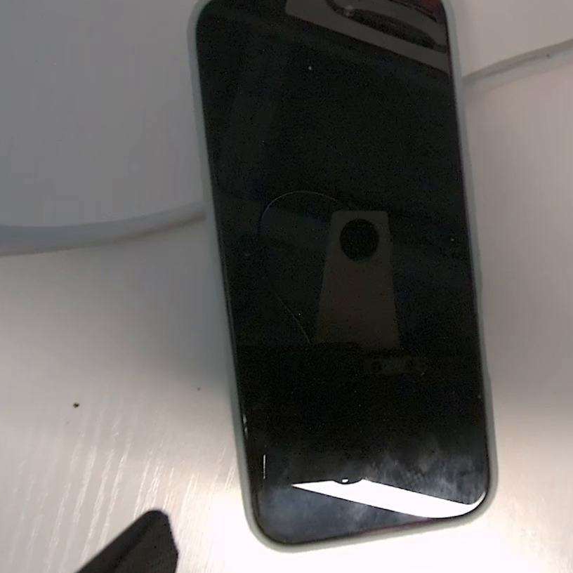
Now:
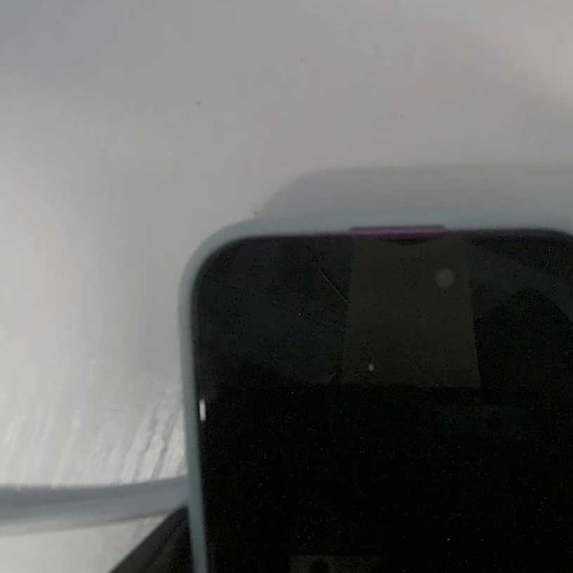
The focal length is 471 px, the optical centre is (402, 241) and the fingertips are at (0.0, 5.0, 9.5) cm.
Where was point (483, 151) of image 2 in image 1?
out of view
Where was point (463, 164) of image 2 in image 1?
out of view
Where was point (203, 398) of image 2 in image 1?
[206, 83]
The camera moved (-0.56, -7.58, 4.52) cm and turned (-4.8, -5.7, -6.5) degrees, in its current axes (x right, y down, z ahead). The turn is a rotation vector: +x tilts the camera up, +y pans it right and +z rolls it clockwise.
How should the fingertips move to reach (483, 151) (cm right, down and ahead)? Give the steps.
Same point in image 1: out of view, so can't triangulate
Estimated depth ≈ 9.0 cm
Right of the camera = (x - centre x) × depth / focal length = (483 - 402) × 9.0 / 471 = 1.5 cm
Down from the camera = (y - centre y) × depth / focal length = (151 - 241) × 9.0 / 471 = -1.7 cm
From the fingertips = (right, down, depth) - fingertips = (1.5, -1.7, 9.0) - (0.0, 5.0, 9.5) = (1.5, -6.7, -0.5) cm
Between the fingers? no
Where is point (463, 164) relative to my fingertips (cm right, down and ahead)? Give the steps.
Same point in image 1: out of view, so can't triangulate
Estimated depth ≈ 9.1 cm
Right of the camera = (x - centre x) × depth / focal length = (463 - 402) × 9.1 / 471 = 1.2 cm
Down from the camera = (y - centre y) × depth / focal length = (164 - 241) × 9.1 / 471 = -1.5 cm
From the fingertips = (right, down, depth) - fingertips = (1.2, -1.5, 9.1) - (0.0, 5.0, 9.5) = (1.2, -6.5, -0.4) cm
Between the fingers? no
